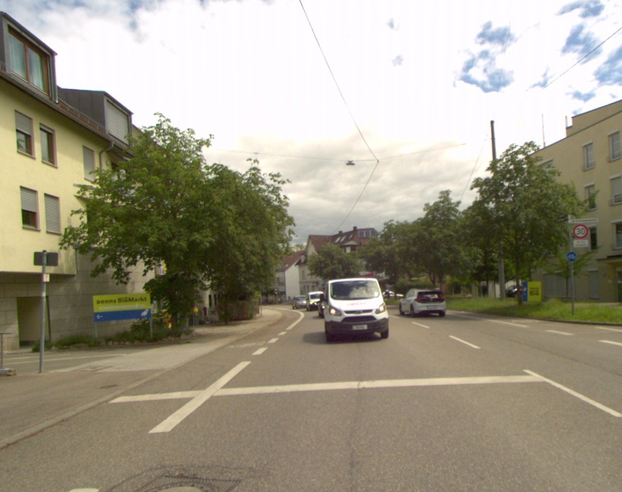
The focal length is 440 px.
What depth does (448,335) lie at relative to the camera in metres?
14.3

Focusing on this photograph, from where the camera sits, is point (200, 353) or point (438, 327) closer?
point (200, 353)

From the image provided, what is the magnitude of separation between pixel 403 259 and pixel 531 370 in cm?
3023

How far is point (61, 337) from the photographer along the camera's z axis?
19101mm

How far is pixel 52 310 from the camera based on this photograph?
62.1 feet

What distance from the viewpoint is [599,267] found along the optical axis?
92.4ft

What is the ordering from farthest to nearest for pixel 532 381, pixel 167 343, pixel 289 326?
pixel 289 326, pixel 167 343, pixel 532 381

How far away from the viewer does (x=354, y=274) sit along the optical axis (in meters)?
65.7

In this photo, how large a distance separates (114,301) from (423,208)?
2457 centimetres

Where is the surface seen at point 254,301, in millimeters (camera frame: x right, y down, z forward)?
(-4610, 4897, 37975)

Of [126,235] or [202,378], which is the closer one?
[202,378]

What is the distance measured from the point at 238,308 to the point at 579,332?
22624 mm

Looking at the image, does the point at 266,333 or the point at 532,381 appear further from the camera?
the point at 266,333

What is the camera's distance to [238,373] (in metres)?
9.59

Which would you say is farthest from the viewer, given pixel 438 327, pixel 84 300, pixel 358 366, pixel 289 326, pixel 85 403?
pixel 289 326

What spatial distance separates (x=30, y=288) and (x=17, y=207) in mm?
3236

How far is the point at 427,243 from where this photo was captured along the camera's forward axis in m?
35.0

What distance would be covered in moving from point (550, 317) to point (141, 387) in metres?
15.4

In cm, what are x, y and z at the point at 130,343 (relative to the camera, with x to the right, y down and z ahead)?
(-696, 392, 1777)

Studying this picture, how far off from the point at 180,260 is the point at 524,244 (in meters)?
17.6

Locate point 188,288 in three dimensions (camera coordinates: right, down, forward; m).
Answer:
(-5.08, 1.92, 19.32)

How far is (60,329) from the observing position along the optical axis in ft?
62.7

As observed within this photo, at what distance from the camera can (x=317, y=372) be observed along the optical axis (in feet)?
29.5
